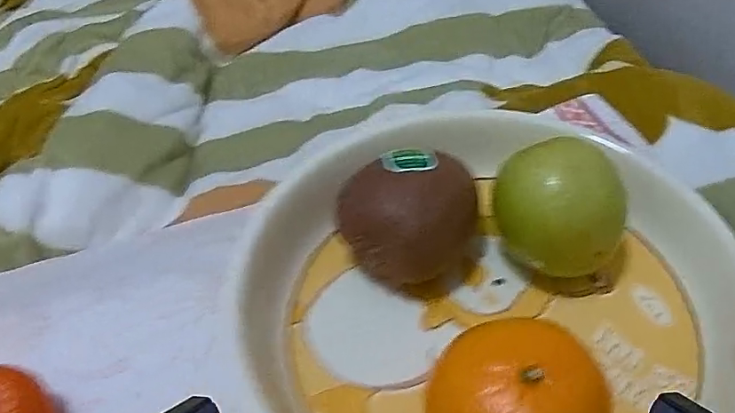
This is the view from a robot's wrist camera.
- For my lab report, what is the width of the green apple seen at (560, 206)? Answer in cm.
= 5.2
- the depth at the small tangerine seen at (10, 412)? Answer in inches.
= 7.6
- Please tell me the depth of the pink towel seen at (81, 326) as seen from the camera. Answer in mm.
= 248
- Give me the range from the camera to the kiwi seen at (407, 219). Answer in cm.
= 24.5
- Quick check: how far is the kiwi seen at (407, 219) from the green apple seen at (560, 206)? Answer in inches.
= 2.3
